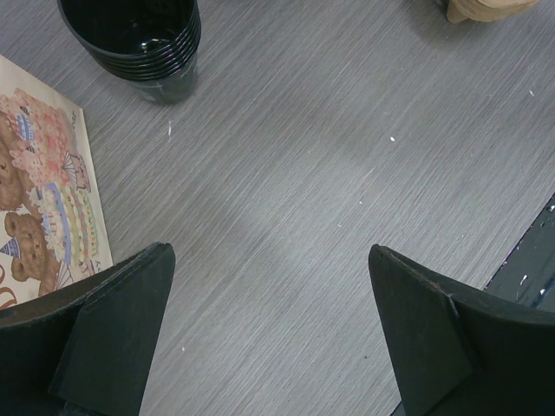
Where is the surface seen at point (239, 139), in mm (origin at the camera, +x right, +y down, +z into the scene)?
(-41, -74, 358)

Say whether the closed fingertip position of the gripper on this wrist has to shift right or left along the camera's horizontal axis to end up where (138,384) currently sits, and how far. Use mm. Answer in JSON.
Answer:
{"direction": "left", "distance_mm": 43}

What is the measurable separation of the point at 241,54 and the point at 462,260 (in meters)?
0.334

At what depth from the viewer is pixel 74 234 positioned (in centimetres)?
27.2

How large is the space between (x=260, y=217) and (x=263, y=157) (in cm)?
6.4

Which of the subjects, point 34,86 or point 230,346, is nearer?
point 34,86

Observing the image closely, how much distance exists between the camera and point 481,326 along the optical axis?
0.230 feet

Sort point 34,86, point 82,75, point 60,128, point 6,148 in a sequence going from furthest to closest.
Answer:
point 82,75, point 60,128, point 34,86, point 6,148

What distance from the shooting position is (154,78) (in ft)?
0.878

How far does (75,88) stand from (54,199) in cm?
14.7

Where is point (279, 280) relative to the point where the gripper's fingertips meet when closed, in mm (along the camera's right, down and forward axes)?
(5, 55, 206)

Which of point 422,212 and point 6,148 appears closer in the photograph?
point 6,148

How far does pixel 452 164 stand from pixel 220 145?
260 millimetres

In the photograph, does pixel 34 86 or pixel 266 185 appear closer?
pixel 34 86

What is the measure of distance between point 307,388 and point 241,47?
0.368 metres

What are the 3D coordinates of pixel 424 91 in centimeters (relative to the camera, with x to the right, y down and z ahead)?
(16.7, -13.5, 38.6)

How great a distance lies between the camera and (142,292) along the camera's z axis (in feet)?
0.376

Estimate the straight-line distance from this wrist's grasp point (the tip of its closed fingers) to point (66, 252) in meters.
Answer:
0.190

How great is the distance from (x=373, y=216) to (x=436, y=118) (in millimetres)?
136

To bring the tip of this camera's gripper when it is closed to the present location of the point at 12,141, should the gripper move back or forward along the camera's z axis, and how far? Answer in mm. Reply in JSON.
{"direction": "forward", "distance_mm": 74}

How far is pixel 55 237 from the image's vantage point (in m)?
0.247

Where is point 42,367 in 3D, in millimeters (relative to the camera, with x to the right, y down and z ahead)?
(-46, 31, 66)

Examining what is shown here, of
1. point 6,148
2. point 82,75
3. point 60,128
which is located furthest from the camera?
point 82,75

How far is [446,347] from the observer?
0.278ft

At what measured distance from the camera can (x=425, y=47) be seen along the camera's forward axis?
38.9 centimetres

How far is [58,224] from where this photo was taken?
0.835 ft

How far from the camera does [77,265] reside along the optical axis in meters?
0.268
